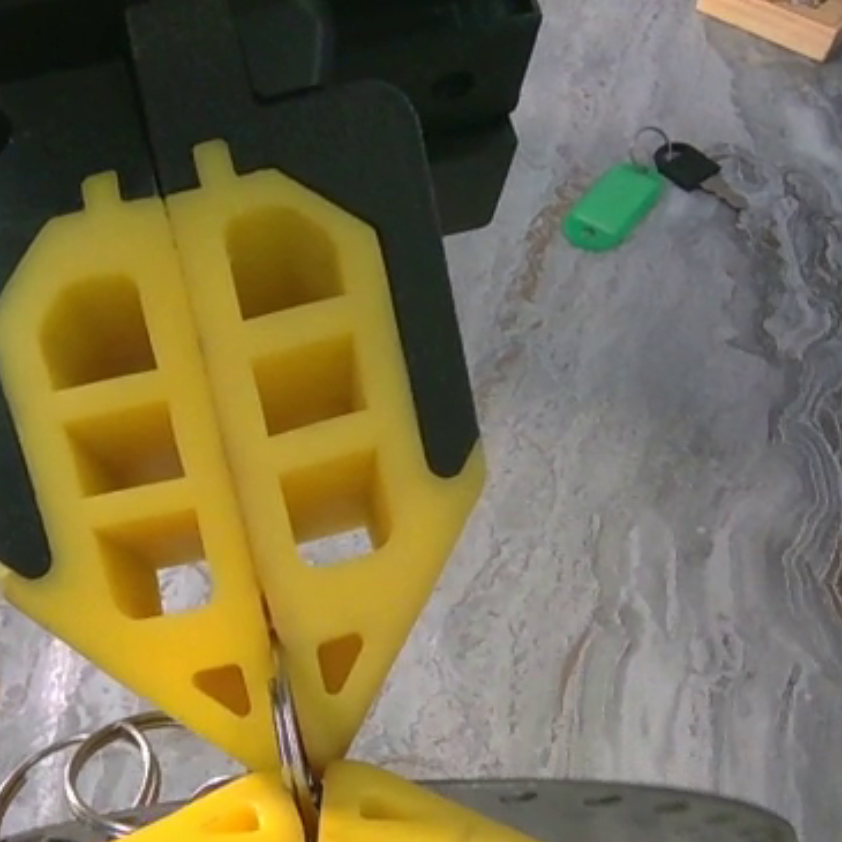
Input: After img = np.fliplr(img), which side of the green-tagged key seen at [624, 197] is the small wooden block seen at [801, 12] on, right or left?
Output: Left.
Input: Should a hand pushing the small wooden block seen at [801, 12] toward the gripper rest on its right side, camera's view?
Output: Yes.
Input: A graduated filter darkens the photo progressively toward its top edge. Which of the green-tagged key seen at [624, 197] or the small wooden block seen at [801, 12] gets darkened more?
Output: The small wooden block.
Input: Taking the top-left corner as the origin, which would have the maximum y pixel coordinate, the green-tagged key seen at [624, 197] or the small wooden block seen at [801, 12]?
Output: The green-tagged key.
